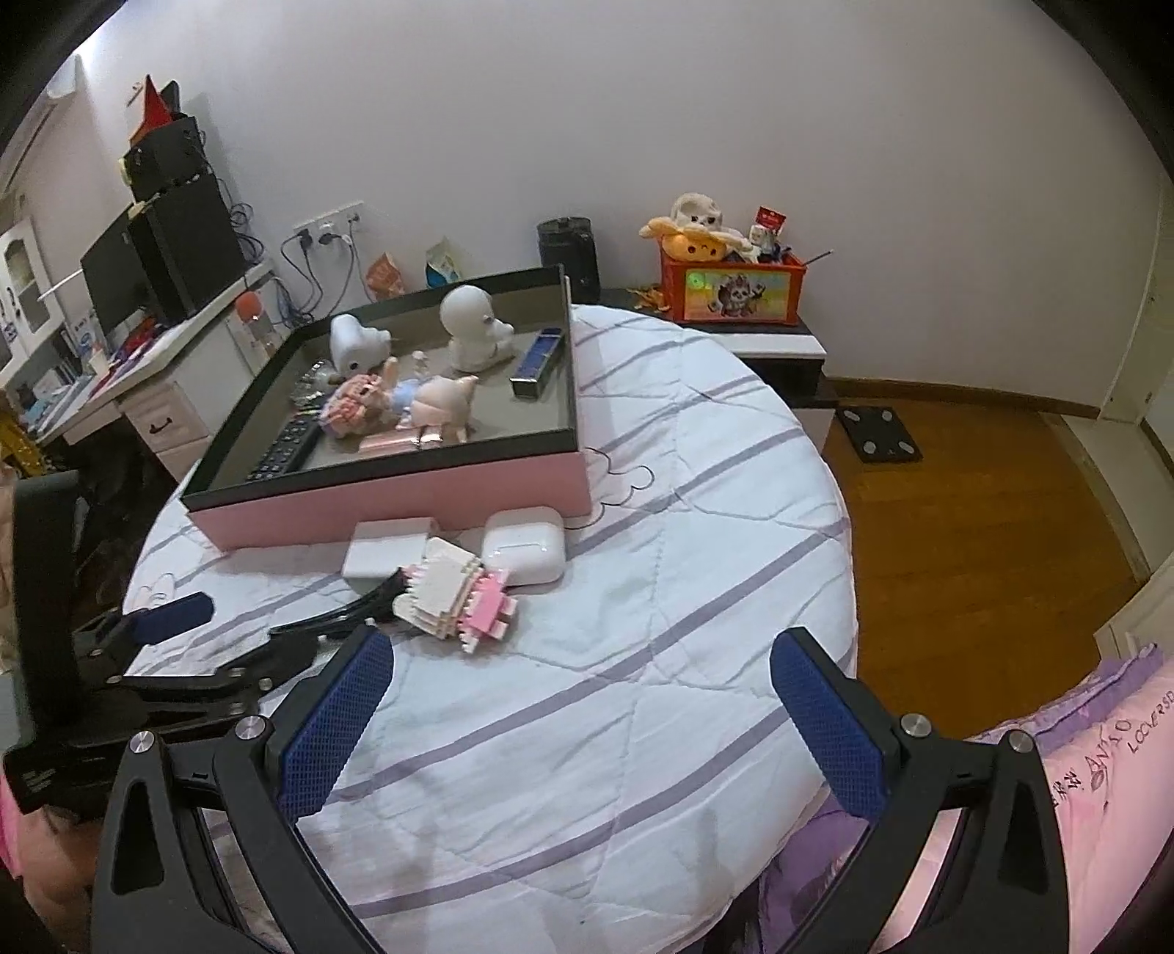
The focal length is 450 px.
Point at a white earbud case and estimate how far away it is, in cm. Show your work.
Position in the image: (525, 547)
Edges: (479, 550), (566, 544)
Span in the image = √((566 − 479)² + (550 − 544)²) = 87 px
True span ≈ 4.3 cm
Distance from the camera = focal length × true span ÷ span in the image = 450 × 4.3 ÷ 87 = 22.2 cm
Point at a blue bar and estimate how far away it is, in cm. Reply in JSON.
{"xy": [540, 360], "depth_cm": 32.3}
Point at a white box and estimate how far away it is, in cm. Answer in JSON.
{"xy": [386, 551], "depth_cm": 22.4}
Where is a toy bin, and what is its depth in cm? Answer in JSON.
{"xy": [731, 290], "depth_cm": 89.8}
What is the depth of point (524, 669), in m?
0.19
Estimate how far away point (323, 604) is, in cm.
22.7
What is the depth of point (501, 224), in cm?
100.3
